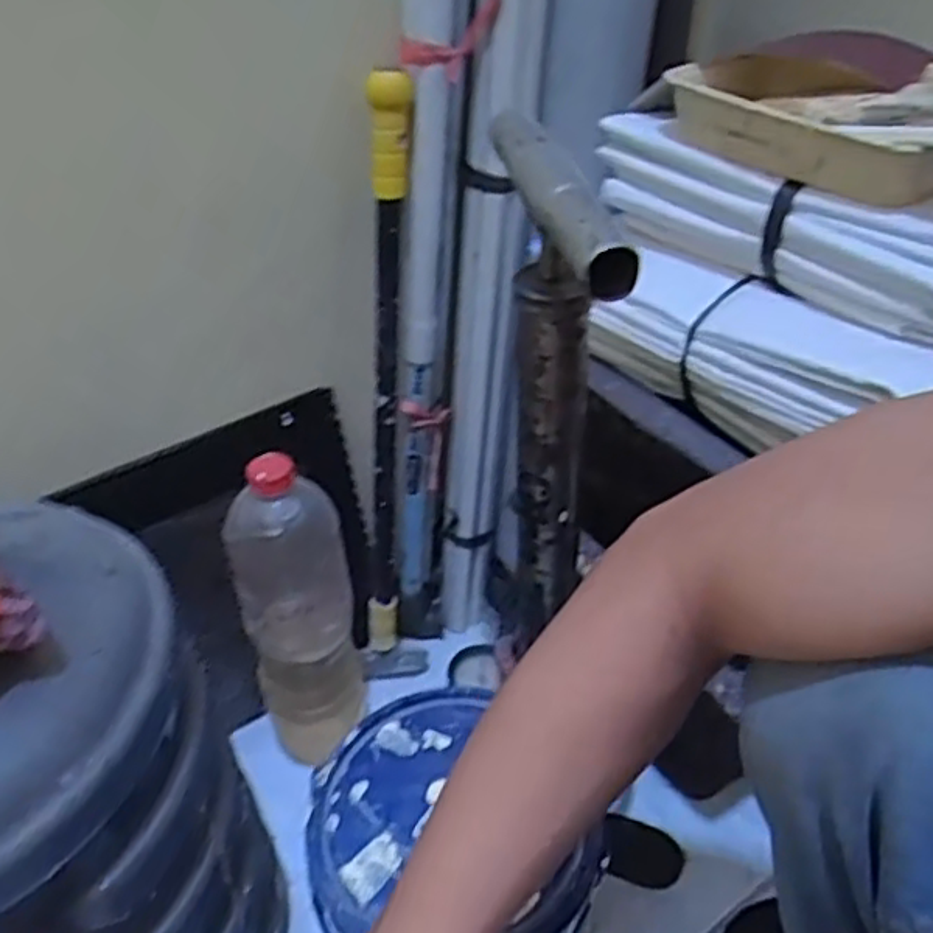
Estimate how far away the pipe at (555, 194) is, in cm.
38.8
